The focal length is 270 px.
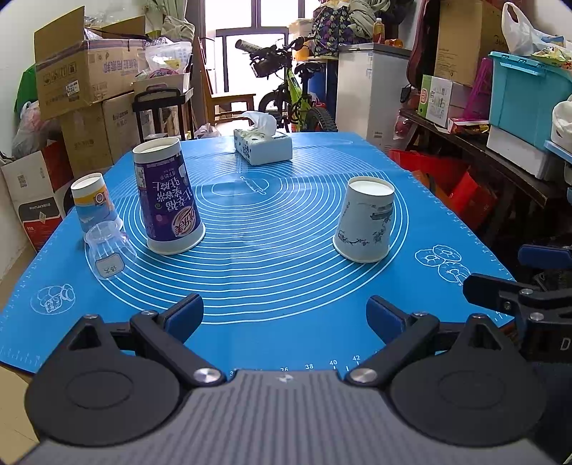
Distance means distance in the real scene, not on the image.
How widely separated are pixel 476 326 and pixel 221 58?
10.660ft

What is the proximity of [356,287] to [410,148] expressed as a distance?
1.19 meters

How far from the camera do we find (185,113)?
1.71 meters

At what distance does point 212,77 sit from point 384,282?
2.71 metres

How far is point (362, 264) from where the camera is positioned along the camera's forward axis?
0.28 m

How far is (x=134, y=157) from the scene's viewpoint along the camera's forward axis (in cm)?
23.8

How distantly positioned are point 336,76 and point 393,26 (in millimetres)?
674

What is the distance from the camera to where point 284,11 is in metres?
2.25

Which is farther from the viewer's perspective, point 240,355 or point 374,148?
point 374,148

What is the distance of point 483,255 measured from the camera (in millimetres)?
287

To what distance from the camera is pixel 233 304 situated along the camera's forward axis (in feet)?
0.78

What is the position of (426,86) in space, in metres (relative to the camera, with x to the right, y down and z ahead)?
(0.629, -0.665, 0.948)

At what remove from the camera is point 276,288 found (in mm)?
254

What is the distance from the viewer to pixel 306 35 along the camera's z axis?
2.05m

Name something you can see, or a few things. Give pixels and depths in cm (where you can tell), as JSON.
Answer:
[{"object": "white freezer", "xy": [372, 89], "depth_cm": 127.7}, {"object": "tissue box", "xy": [263, 143], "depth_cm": 48.7}, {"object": "blue mat", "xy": [286, 258], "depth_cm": 29.0}, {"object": "bicycle", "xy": [297, 93]}, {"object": "clear plastic cup", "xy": [107, 252]}, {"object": "tall purple cup", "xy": [166, 196], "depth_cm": 26.0}]

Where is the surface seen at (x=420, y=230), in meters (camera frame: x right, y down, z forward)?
(0.184, -0.005, 0.333)

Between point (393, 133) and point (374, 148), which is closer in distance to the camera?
point (374, 148)

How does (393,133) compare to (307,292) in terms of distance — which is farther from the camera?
(393,133)
